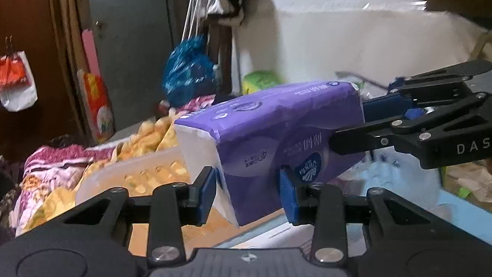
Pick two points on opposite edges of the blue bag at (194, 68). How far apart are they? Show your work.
Physical size ≈ 29.9 cm
Edge pixels: (163, 79), (212, 63)
Size in the image = √((212 − 163)² + (79 − 63)²) = 52 px
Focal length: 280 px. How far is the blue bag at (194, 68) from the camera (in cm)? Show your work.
Depth = focal length × physical size / size in the image = 280 × 29.9 / 52 = 161.0 cm
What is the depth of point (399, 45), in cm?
77.2
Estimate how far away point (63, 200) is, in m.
0.685
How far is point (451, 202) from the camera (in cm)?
30.4
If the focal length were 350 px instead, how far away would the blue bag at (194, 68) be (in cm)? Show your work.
Depth = focal length × physical size / size in the image = 350 × 29.9 / 52 = 201.2 cm
